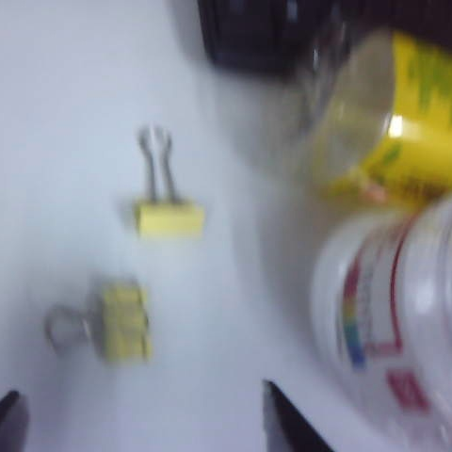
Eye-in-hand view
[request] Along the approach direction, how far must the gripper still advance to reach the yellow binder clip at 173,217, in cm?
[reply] Depth-wise, along the approach, the yellow binder clip at 173,217 lies in front of the fingers by 8.2 centimetres.
